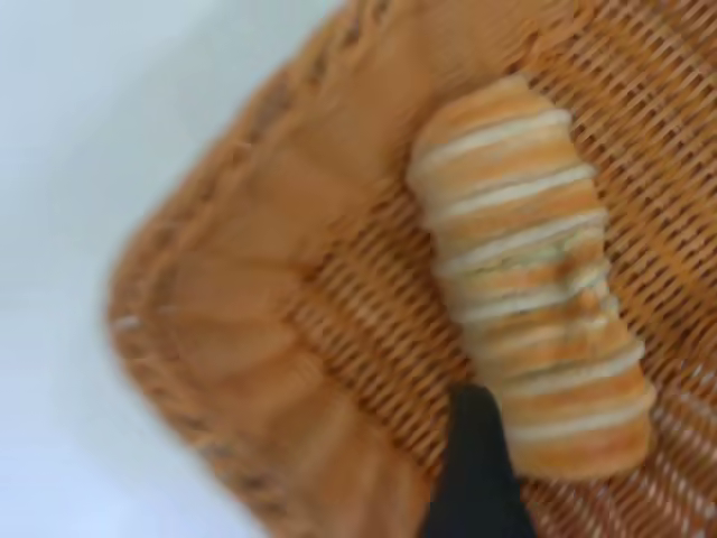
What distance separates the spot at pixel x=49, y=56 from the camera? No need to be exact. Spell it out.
Two hundred sixty-nine millimetres
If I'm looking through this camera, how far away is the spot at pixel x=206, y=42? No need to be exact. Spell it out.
Two hundred seventy-two millimetres
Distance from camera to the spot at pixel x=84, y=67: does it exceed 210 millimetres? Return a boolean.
True
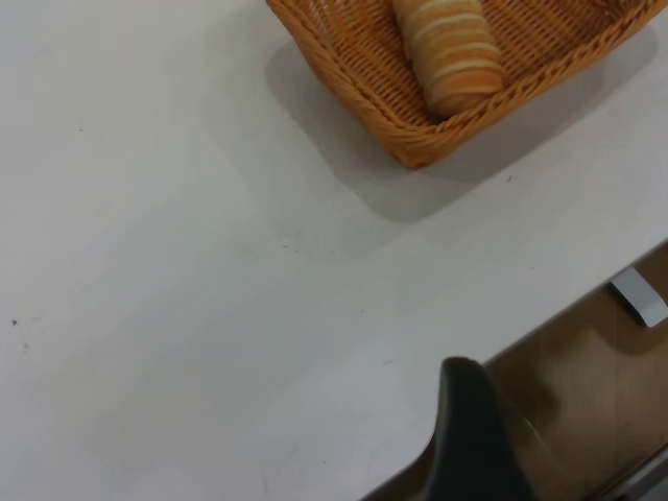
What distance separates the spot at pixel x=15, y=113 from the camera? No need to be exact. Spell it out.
Four hundred ninety-nine millimetres
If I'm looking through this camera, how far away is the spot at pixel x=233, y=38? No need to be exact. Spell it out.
Five hundred forty-nine millimetres
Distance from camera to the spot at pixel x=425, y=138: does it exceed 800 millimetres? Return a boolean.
False
